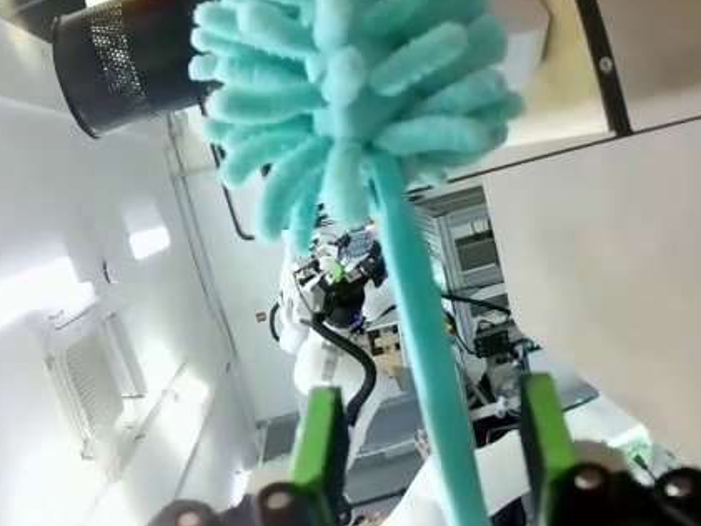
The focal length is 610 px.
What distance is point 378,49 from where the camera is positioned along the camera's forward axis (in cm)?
14.3

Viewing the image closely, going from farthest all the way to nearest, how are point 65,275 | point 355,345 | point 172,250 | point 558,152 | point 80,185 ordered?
point 172,250, point 80,185, point 65,275, point 355,345, point 558,152

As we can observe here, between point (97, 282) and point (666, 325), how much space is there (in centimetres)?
335.5

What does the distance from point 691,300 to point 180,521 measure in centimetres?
53.2

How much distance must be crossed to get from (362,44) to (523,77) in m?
0.237

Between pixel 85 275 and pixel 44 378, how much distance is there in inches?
34.68

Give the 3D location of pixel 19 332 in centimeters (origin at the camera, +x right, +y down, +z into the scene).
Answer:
(-146.8, 31.5, 240.8)

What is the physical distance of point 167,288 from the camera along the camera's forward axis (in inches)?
182.86

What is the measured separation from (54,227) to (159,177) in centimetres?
223.3

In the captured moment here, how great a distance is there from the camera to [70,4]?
473.2cm

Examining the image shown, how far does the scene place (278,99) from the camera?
6.19 inches

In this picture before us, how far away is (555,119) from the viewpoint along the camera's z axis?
0.345 metres

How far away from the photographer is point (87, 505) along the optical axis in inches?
99.75

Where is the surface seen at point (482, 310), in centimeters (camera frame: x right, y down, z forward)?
(51.7, 18.8, 234.3)

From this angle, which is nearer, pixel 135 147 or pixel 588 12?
pixel 588 12

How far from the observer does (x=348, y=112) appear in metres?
0.148

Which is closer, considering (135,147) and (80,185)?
(80,185)

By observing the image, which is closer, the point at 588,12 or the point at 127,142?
the point at 588,12

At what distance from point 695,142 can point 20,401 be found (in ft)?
8.460

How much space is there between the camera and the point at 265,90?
15.9cm

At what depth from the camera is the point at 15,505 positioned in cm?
198.6

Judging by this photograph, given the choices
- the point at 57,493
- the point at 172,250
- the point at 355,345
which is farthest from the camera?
the point at 172,250

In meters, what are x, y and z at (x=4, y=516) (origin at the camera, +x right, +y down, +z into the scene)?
(-1.300, 0.966, 1.888)
